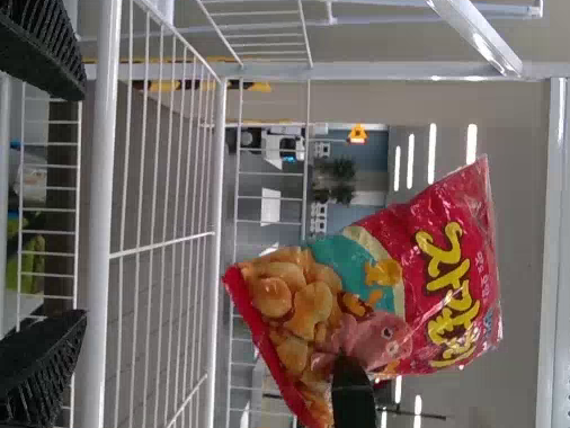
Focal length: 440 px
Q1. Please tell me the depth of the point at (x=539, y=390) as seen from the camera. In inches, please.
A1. Somewhere near 18.2 in.

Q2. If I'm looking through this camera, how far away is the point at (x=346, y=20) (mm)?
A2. Estimated at 1340 mm.

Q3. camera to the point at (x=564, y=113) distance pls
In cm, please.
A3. Roughly 45.6 cm from the viewpoint.

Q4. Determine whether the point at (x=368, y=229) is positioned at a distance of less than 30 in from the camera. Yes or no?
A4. Yes

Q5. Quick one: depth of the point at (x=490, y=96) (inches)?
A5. I'd say 63.0 in.

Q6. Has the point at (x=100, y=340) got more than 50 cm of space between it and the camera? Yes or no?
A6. No

